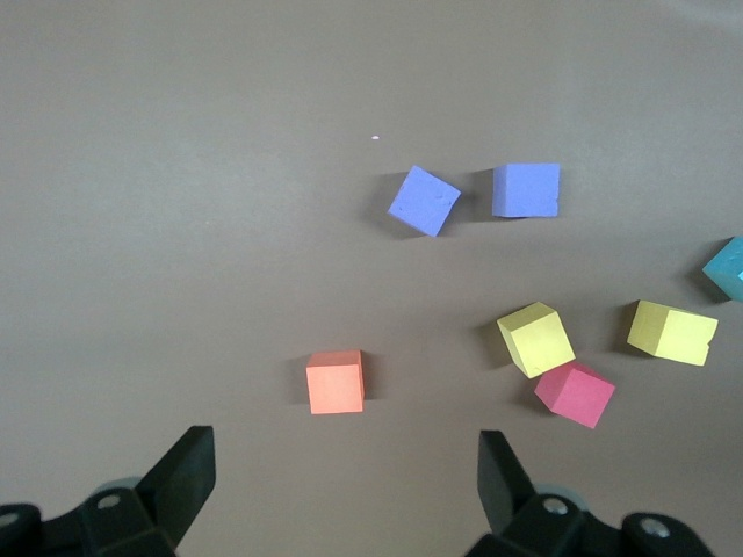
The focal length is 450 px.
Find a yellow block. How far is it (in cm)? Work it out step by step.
Location: (538, 342)
Edge pixels: (523, 308), (549, 369)
Size in the image = √((549 - 523)² + (369 - 308)²) = 66 px
Actual size ≈ 8.0 cm
Depth = focal length × actual size / size in the image = 450 × 8.0 / 66 = 54.5 cm
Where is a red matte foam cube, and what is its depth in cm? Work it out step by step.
Location: (574, 391)
Edge pixels: (562, 415), (585, 367)
Size in the image = √((585 - 562)² + (415 - 367)²) = 53 px
Actual size ≈ 6.5 cm
Depth = focal length × actual size / size in the image = 450 × 6.5 / 53 = 55.2 cm
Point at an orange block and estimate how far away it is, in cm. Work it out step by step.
Location: (333, 371)
Edge pixels: (333, 352), (337, 412)
Size in the image = √((337 - 333)² + (412 - 352)²) = 60 px
Actual size ≈ 7.4 cm
Depth = focal length × actual size / size in the image = 450 × 7.4 / 60 = 55.5 cm
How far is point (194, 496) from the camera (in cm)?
13.6
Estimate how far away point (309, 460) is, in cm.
61.3
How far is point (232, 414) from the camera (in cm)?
60.3
